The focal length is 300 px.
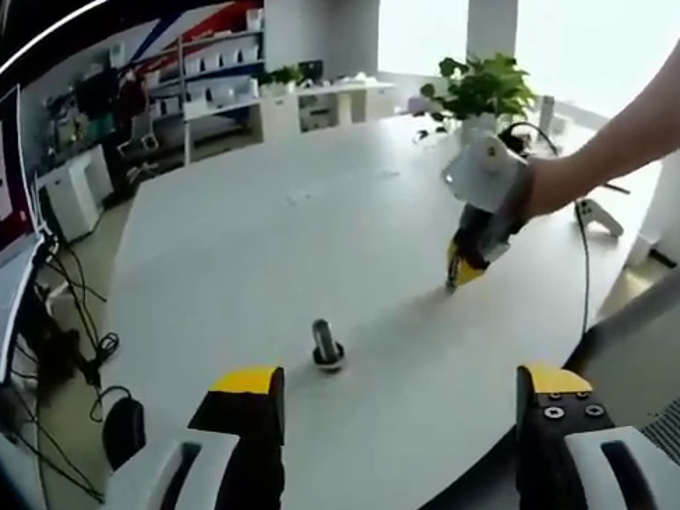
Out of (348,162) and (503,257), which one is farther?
(348,162)

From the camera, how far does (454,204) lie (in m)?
0.591

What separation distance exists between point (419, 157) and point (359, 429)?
78.2 centimetres

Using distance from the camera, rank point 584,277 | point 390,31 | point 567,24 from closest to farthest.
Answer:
point 584,277 < point 567,24 < point 390,31

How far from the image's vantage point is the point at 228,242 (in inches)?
21.57

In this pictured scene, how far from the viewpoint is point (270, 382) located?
10.2 centimetres

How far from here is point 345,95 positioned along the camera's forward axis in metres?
3.318

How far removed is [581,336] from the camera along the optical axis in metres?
0.288

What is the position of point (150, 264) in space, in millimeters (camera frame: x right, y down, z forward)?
(-391, 25, 514)

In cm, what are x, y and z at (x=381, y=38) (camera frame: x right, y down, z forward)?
(48.9, -328.1, 360.1)

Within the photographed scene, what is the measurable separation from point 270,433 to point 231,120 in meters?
5.475

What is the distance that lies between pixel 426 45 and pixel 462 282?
12.824 feet

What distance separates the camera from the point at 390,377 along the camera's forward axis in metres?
0.303

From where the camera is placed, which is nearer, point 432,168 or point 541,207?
point 541,207

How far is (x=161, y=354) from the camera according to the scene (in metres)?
0.345

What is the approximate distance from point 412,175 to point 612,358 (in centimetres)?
62.4

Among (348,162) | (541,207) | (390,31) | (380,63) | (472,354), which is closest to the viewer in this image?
(541,207)

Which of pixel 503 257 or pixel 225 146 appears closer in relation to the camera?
pixel 503 257

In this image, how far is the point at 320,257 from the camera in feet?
1.593

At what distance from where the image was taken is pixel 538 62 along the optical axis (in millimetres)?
1796

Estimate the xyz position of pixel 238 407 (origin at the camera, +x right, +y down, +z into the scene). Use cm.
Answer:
(-3.6, 5.0, 8.5)

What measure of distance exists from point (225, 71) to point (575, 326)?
5746mm

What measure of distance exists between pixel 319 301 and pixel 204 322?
173mm
